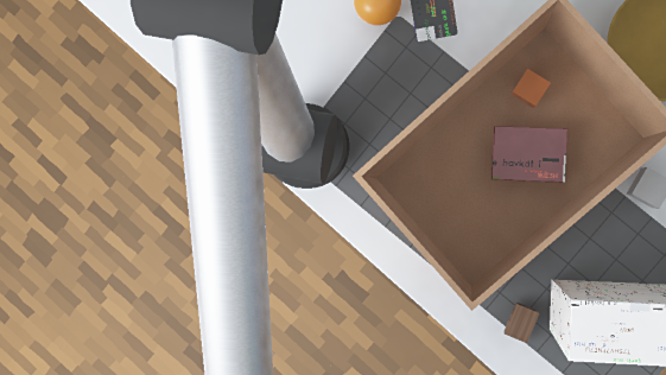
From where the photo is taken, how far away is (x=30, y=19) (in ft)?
6.769

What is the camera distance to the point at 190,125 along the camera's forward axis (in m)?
0.671

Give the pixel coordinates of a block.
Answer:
[531, 88]

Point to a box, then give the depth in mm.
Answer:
[640, 324], 872 mm

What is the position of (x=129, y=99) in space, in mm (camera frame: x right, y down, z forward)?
(-472, -205, 2025)

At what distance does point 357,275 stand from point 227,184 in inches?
50.28

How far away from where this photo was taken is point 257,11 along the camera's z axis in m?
0.617

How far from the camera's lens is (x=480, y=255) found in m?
1.102

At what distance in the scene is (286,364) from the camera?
196.4 cm

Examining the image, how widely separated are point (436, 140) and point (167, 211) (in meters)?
1.042

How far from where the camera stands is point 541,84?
1059mm

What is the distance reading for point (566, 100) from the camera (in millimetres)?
1087

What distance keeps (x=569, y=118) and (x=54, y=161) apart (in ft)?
4.467

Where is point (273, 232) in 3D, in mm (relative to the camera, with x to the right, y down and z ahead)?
(-136, 102, 1970)

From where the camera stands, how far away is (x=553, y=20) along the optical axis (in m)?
1.016
